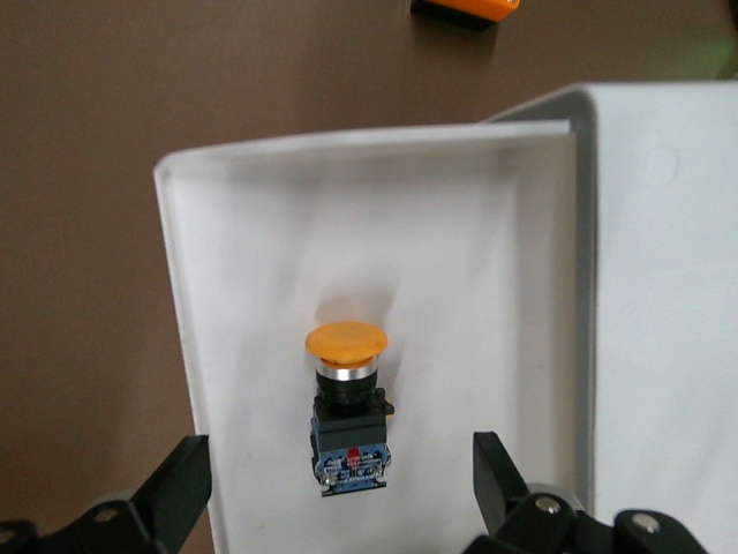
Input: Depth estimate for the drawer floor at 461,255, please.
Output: around 0.224 meters
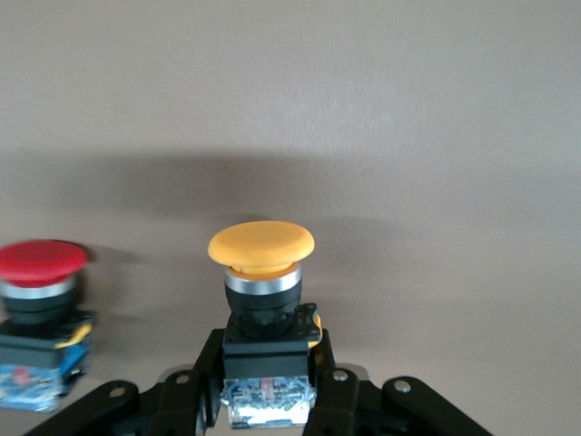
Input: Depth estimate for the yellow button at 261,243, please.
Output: around 0.130 meters
